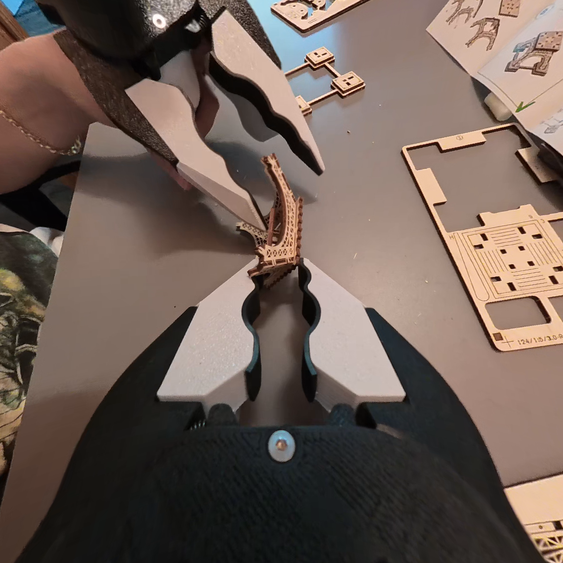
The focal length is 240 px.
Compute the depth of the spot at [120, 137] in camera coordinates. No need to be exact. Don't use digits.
Twenty-six centimetres

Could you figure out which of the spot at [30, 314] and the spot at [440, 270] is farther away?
The spot at [30, 314]

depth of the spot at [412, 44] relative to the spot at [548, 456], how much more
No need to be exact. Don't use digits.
Thirteen centimetres

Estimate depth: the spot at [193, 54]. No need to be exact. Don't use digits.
Fifteen centimetres

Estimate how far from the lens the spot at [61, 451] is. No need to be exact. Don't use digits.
Fifteen centimetres

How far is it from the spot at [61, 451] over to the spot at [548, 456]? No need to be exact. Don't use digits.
Twenty-seven centimetres

